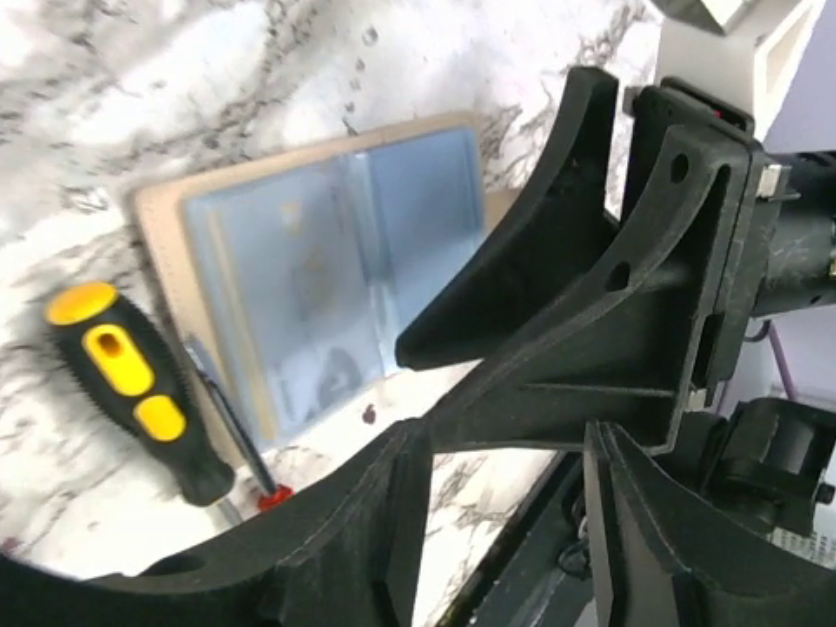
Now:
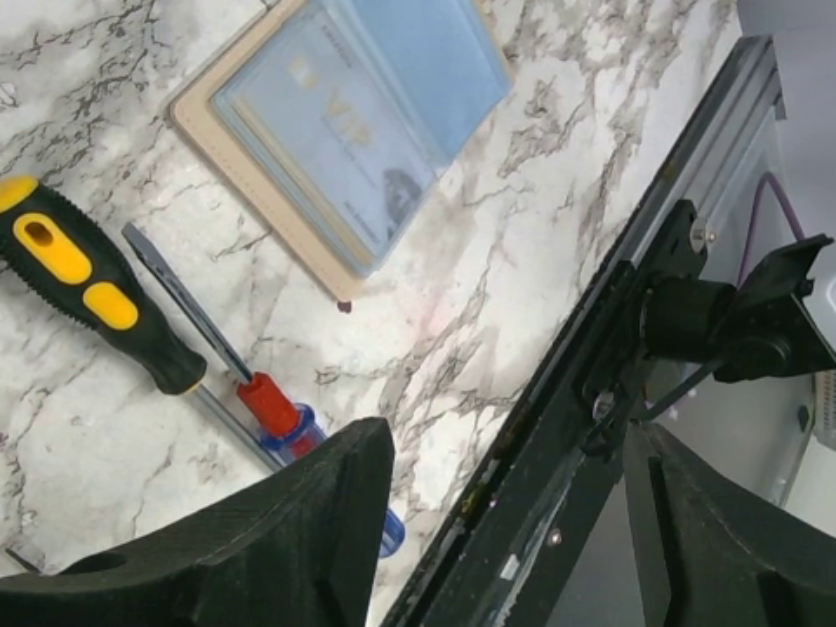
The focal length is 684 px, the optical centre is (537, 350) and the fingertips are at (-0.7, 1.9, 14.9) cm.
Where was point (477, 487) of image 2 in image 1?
[459, 600]
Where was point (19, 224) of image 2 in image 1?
[92, 335]
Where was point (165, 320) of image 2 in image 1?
[206, 433]
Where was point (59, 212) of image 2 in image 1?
[132, 324]
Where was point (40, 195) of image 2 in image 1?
[118, 307]
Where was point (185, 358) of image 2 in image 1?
[216, 470]
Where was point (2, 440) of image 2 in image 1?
[16, 545]
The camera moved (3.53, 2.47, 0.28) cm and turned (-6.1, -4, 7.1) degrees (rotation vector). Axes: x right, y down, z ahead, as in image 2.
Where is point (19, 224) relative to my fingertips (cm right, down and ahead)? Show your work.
Same point in image 1: (92, 335)
Lens distortion: small
With the camera's turn undone = (92, 335) rotated by (6.1, 4, -7.1) degrees = (153, 314)
Disparity in x = 153 − 19 = 134 px
Pixels from centre = 153 − 537 = -384 px
Depth = (focal length × move right − pixels from centre × move ahead) ÷ disparity = (684 × 3.53 − (-384) × 0.28) ÷ 134 = (2414.52 − (-107.52)) ÷ 134 = 2522.04 ÷ 134 = 18.8 cm
Right of the camera ≈ -14.5 cm
Down from the camera ≈ -3.5 cm
From the fingertips = (right, down, depth) − fingertips = (-14.5, -3.5, 18.8) − (-0.7, 1.9, 14.9) = (-13.8, -5.4, 3.9) cm
Between the fingers? no
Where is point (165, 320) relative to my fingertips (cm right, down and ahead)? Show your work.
Same point in image 1: (206, 433)
Lens distortion: small
With the camera's turn undone = (206, 433) rotated by (6.1, 4, -7.1) degrees = (274, 394)
Disparity in x = 274 − 165 = 109 px
Pixels from centre = 274 − 537 = -263 px
Depth = (focal length × move right − pixels from centre × move ahead) ÷ disparity = (684 × 3.53 − (-263) × 0.28) ÷ 109 = (2414.52 − (-73.64)) ÷ 109 = 2488.16 ÷ 109 = 22.8 cm
Right of the camera = (x − centre x) × depth ÷ focal length = (165 − 537) × 22.8 ÷ 684 = -12.4 cm
Down from the camera = (y − centre y) × depth ÷ focal length = (320 − 350) × 22.8 ÷ 684 = -1.0 cm
From the fingertips = (right, down, depth) − fingertips = (-12.4, -1.0, 22.8) − (-0.7, 1.9, 14.9) = (-11.7, -2.9, 7.9) cm
Between the fingers? no
